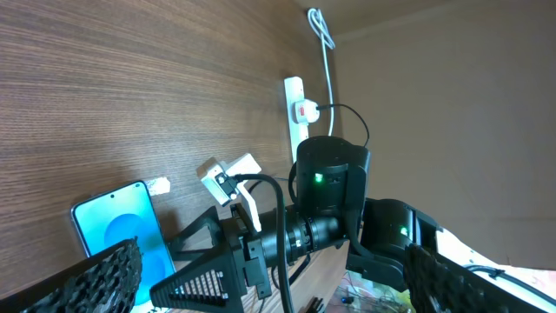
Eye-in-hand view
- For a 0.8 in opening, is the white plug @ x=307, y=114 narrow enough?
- no
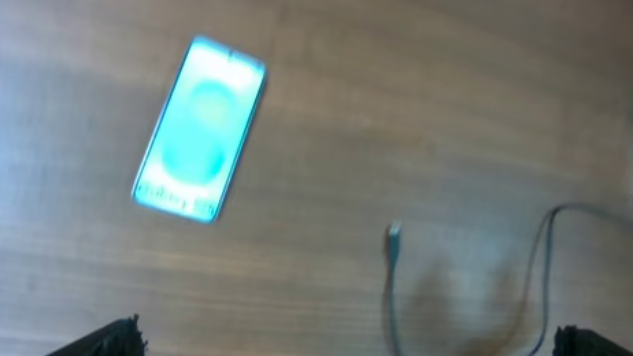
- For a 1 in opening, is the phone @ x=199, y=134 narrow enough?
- no
